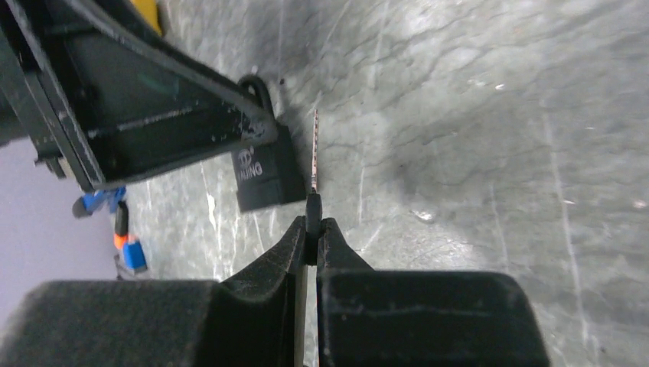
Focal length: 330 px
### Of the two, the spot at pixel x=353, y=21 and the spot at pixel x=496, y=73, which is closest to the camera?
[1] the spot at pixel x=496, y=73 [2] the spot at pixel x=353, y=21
1

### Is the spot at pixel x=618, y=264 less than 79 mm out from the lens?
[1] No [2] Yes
1

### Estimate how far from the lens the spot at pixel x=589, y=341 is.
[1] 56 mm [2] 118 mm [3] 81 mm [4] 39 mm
2

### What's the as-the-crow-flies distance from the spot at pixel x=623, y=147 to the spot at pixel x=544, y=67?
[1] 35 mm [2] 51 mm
1

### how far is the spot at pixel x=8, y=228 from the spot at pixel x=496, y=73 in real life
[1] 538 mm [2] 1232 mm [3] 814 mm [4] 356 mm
3

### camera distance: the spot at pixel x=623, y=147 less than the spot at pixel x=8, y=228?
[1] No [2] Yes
2

